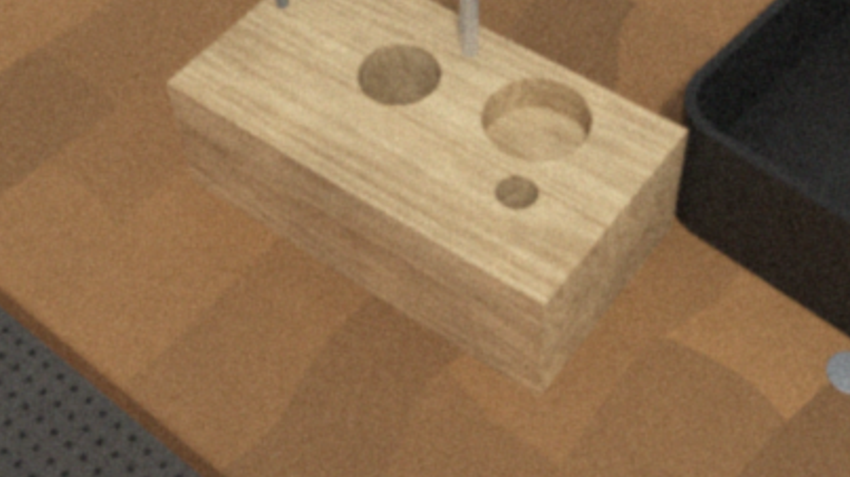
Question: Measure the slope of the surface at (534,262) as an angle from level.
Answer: 0°.

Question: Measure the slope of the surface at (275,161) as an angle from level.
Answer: 89°.

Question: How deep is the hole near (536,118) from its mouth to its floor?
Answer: 2.0 centimetres.

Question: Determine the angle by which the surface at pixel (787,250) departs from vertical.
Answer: 0°.

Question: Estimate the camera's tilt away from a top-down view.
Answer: 36°.

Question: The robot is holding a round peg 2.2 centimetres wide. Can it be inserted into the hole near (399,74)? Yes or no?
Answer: Yes.

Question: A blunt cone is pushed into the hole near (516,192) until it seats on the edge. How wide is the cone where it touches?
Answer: 1.8 centimetres.

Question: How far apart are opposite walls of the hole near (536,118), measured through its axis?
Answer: 4.8 centimetres.

